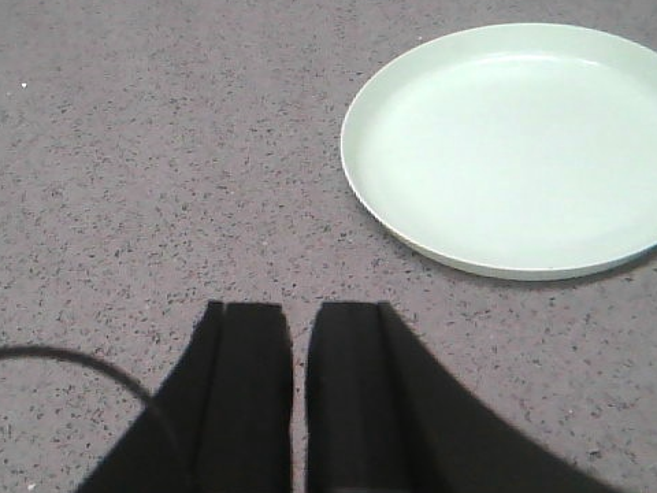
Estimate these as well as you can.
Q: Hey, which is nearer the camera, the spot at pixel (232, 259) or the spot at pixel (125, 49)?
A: spot at pixel (232, 259)
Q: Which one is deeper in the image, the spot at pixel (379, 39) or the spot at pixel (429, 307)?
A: spot at pixel (379, 39)
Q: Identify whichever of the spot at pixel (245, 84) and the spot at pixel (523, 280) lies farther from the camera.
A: spot at pixel (245, 84)
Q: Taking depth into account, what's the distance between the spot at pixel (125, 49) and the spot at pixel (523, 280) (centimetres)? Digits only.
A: 34.2
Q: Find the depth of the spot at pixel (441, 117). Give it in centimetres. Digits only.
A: 38.4
